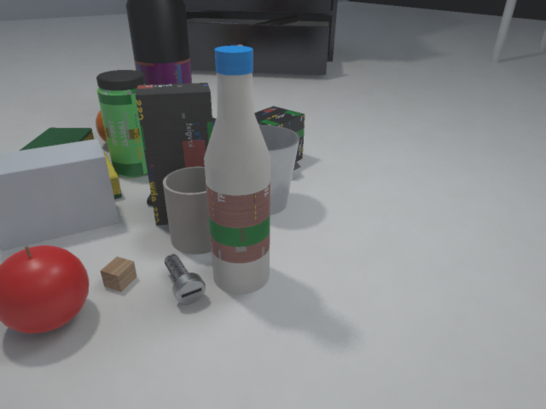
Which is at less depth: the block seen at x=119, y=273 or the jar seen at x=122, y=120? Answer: block
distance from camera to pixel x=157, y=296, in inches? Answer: 16.3
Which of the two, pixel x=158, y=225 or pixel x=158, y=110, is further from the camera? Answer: pixel x=158, y=225
